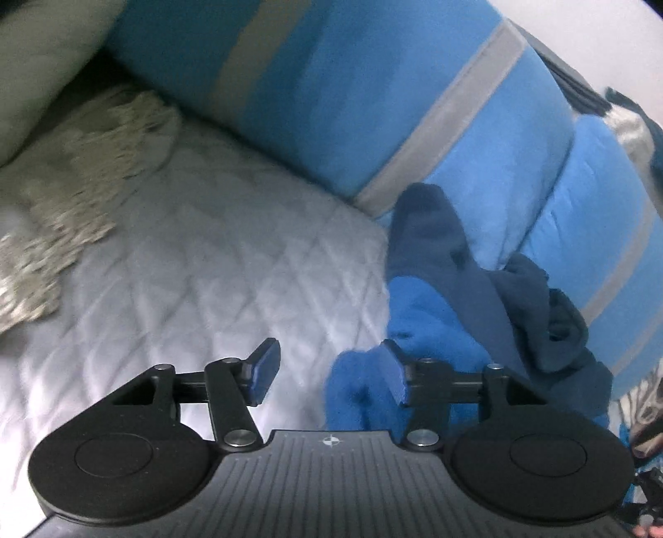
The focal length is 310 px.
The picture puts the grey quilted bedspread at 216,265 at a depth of 213 millimetres.
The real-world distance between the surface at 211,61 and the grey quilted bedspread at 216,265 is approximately 204 millimetres.
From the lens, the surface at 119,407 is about 60 millimetres away.
